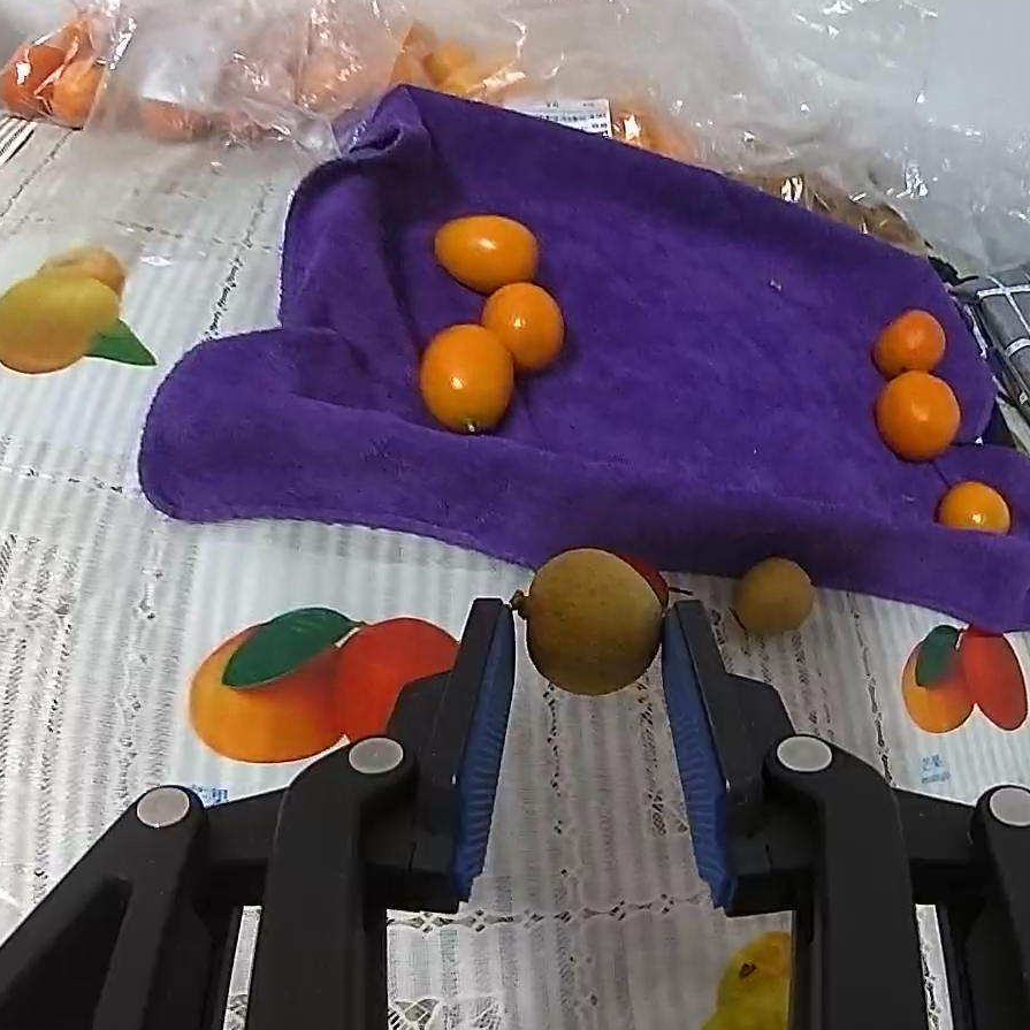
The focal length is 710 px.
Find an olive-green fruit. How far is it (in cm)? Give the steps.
Position in the image: (594, 610)
Opposite edges: (537, 570), (641, 674)
Apparent span = √((641 - 537)² + (674 - 570)²) = 147 px
Physical span ≈ 2.6 cm
Distance from the camera = focal length × physical span / apparent span = 710 × 2.6 / 147 = 12.6 cm
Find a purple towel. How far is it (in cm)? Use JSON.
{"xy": [696, 428], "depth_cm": 28.0}
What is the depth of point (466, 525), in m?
0.21
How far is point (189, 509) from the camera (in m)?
0.19
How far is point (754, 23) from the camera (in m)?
0.35
